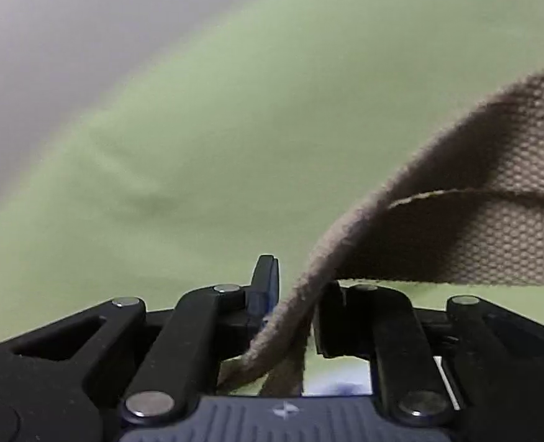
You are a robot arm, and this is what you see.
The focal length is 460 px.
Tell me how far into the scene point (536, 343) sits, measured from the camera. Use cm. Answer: 7.7 cm.
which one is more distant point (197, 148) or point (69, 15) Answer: Point (69, 15).
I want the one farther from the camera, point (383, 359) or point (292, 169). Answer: Point (292, 169).
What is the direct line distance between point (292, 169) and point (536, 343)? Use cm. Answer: 49.8 cm.
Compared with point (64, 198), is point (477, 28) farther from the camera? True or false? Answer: False.
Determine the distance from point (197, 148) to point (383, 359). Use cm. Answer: 52.1 cm.
